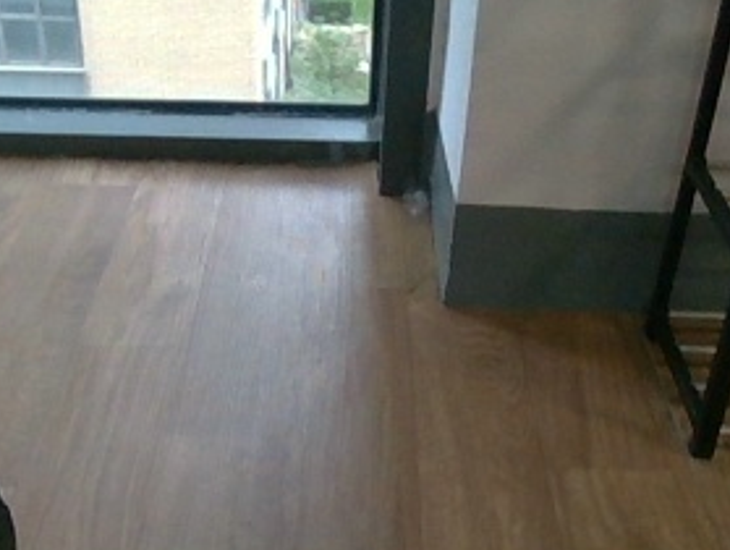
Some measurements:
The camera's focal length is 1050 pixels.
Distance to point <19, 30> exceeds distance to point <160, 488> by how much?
28.2 inches, approximately.
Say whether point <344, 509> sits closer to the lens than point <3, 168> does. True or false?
True.
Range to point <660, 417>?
35.6 inches.
